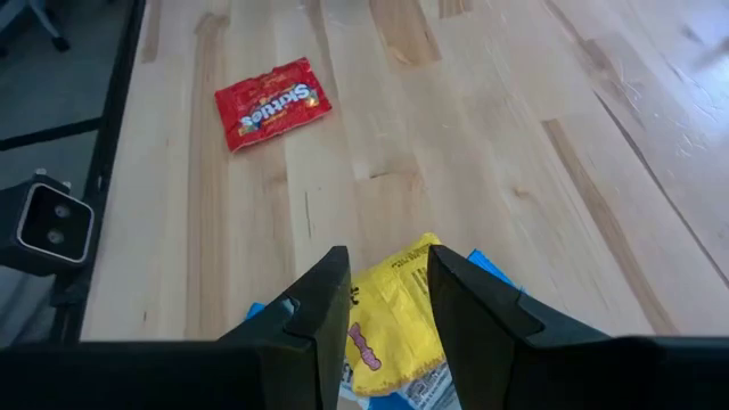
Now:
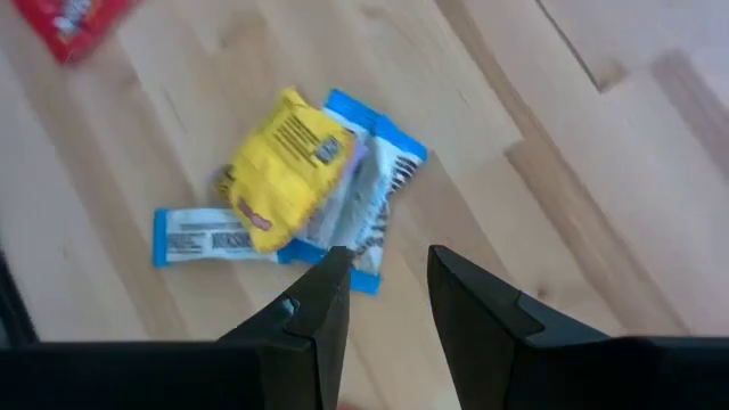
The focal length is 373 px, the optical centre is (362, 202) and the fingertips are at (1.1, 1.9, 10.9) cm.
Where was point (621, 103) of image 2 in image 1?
out of view
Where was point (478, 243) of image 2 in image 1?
out of view
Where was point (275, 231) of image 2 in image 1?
[382, 375]
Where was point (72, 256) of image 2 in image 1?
[151, 320]
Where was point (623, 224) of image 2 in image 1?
out of view
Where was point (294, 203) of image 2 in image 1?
[415, 353]
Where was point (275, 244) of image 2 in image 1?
[374, 389]
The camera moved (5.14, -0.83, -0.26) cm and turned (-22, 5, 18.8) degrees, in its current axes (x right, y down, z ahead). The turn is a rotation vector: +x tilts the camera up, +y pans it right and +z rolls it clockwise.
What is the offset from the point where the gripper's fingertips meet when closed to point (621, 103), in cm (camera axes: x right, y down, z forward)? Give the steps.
Match in image 1: out of view, so can't triangulate
Depth by eye ≈ 18.7 cm
Right of the camera ≈ 13.2 cm
Down from the camera ≈ -5.1 cm
Offset = (right, down, depth) − fingertips = (13.2, -5.1, 18.7) − (1.1, 1.9, 10.9) = (12.1, -7.0, 7.8) cm
Between the fingers? no
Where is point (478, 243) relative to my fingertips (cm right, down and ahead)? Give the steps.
Match in image 1: out of view, so can't triangulate
Depth by eye ≈ 19.5 cm
Right of the camera = (x − centre x) × depth / focal length = (478 − 362) × 19.5 / 373 = 6.1 cm
Down from the camera = (y − centre y) × depth / focal length = (243 − 202) × 19.5 / 373 = 2.1 cm
Offset = (right, down, depth) − fingertips = (6.1, 2.1, 19.5) − (1.1, 1.9, 10.9) = (5.0, 0.2, 8.6) cm
Between the fingers? no
